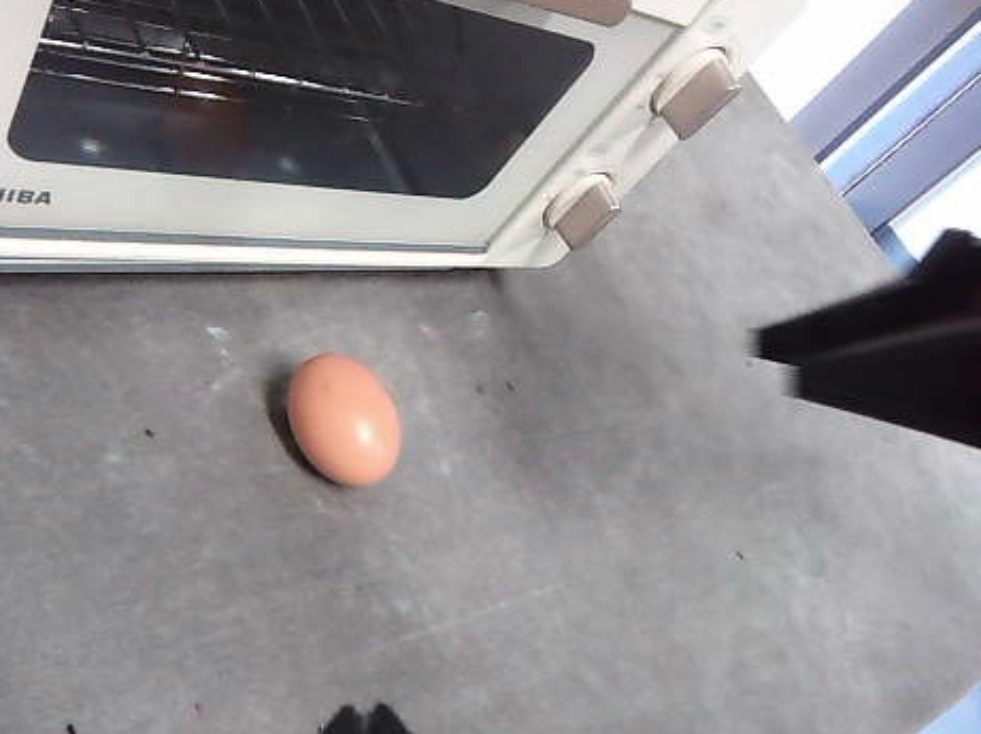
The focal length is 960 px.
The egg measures 1.7 inches across.
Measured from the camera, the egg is 15.5 inches away.
